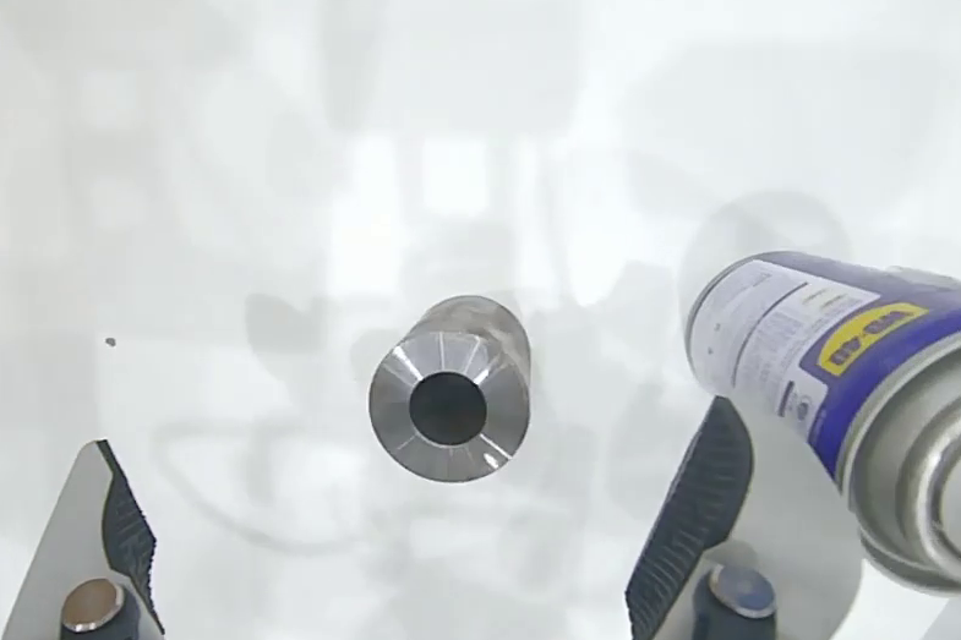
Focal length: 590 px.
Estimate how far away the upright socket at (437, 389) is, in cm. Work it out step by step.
Physical size ~ 3.8 cm
Edges: (370, 389), (529, 389)
Apparent size = 529 - 370 = 159 px
Depth = focal length * physical size / apparent size = 590 * 3.8 / 159 = 14.1 cm
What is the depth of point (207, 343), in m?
0.20
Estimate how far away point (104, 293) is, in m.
0.20
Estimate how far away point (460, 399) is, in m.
0.14
